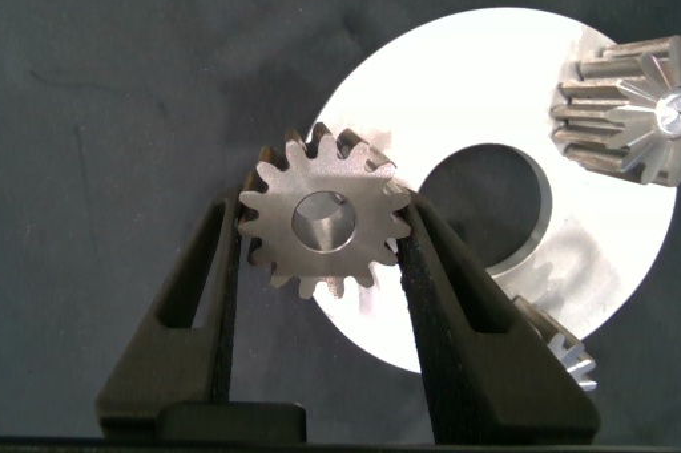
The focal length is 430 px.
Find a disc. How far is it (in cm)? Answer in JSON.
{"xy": [454, 92], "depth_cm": 14.4}
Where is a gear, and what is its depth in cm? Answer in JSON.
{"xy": [314, 245], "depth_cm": 11.0}
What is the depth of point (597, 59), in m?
0.14
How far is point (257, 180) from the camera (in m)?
0.11
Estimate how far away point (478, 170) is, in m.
0.16
